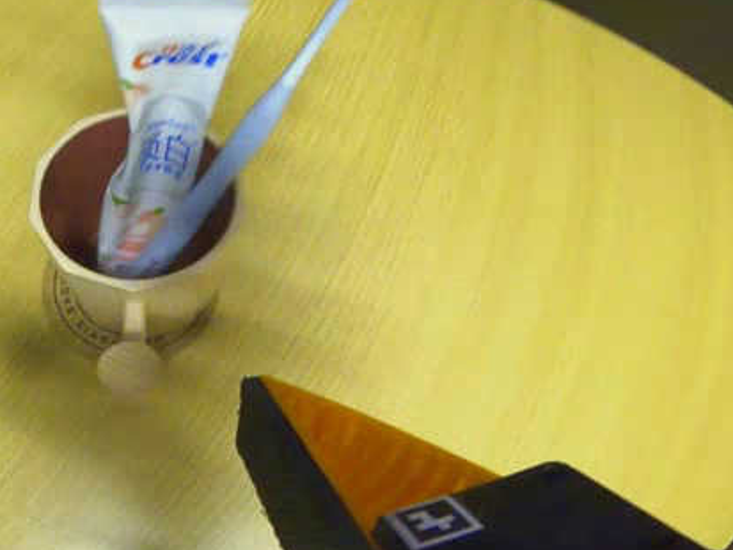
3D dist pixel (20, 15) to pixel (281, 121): 212 millimetres
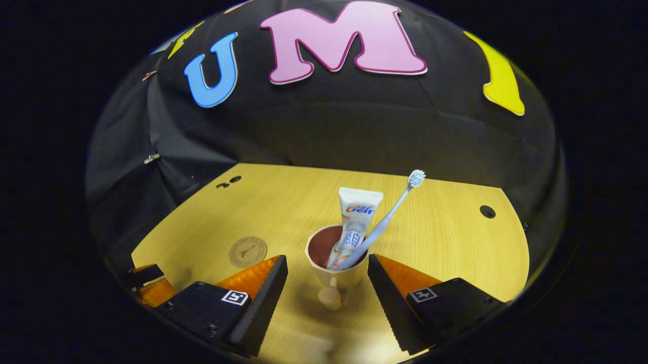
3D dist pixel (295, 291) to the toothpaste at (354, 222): 166 millimetres
